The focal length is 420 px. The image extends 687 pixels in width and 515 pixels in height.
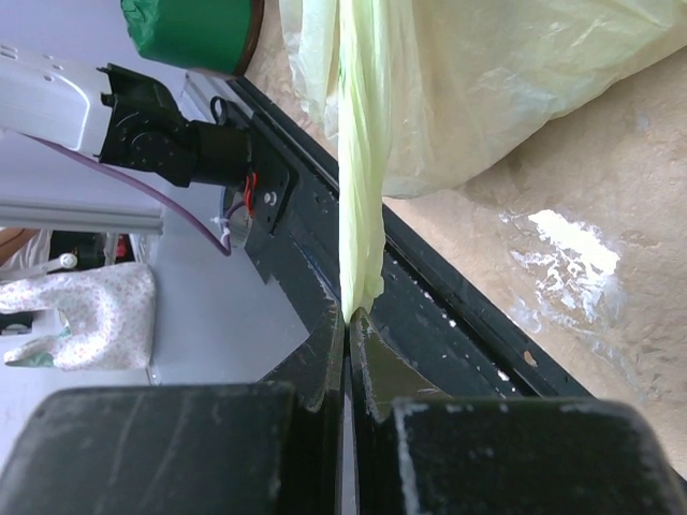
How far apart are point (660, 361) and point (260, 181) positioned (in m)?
0.36

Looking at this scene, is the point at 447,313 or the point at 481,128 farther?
the point at 447,313

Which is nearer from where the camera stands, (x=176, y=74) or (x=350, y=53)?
(x=350, y=53)

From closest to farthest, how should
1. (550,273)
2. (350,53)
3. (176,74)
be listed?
1. (350,53)
2. (550,273)
3. (176,74)

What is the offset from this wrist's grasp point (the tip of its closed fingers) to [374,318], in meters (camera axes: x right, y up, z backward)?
(0.017, -0.021, -0.154)

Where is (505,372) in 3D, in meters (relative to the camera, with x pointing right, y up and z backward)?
(0.082, -0.058, -0.225)

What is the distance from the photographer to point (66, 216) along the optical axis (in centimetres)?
64.4

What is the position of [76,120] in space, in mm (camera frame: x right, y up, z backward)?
(-217, 113, -329)

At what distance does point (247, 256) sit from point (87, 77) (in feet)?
0.71

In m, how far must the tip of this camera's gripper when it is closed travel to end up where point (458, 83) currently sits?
0.10

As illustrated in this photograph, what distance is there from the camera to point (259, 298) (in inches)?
17.29

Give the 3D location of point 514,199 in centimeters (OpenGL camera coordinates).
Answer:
(8.6, 3.4, -22.3)

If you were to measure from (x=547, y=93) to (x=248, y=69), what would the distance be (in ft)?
1.33

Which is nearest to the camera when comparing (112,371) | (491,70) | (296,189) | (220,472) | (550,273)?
(220,472)

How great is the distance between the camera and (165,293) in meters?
0.71

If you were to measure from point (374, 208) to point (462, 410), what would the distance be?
0.302ft

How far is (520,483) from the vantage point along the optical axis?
0.03m

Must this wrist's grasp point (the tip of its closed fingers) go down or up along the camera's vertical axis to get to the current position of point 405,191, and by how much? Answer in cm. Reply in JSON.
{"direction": "up", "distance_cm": 5.1}

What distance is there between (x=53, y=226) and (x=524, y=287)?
2.279ft

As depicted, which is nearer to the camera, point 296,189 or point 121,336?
point 296,189

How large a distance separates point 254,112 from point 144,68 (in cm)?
27.6

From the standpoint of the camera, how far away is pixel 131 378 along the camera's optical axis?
821 mm

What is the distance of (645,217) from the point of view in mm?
175

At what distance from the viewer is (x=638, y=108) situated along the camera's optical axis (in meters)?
0.18

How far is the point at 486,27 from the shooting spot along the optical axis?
0.512 ft

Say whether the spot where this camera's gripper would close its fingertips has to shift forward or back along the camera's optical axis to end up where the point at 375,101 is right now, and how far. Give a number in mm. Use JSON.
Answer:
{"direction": "back", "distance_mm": 34}

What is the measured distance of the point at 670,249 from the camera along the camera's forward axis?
168 mm
